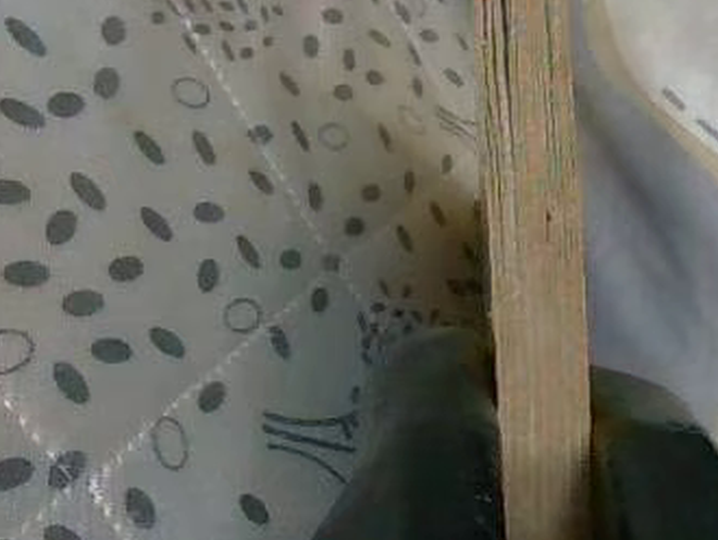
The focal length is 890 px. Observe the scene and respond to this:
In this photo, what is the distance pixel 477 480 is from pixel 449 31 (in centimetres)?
24.8

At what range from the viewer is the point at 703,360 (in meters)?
0.211

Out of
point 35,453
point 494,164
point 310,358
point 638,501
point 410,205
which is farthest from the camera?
point 410,205

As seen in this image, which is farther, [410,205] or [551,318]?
[410,205]

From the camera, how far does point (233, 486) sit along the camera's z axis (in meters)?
0.179

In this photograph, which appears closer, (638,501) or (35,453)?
(638,501)

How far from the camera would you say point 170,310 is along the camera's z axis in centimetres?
18.2

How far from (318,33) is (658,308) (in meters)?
0.116

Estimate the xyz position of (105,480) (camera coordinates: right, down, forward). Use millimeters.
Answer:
(-45, 38, 161)

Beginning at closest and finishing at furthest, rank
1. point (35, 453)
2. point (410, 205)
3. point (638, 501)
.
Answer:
1. point (638, 501)
2. point (35, 453)
3. point (410, 205)

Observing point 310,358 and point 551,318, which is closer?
point 551,318

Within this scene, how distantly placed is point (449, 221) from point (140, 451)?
127 millimetres

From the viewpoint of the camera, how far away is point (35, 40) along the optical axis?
0.181 m

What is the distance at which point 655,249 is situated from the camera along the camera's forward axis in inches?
8.99

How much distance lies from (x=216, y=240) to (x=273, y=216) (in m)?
0.019

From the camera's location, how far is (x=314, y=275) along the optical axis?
214mm

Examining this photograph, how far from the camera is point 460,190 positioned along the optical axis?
273 millimetres

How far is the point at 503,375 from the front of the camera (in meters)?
0.075

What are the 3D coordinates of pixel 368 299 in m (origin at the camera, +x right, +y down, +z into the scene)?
(0.003, 0.008, 0.226)

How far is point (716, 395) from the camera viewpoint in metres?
0.207

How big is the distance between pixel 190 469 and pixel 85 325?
33mm

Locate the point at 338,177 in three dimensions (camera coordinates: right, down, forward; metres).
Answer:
(-0.005, -0.024, 0.232)
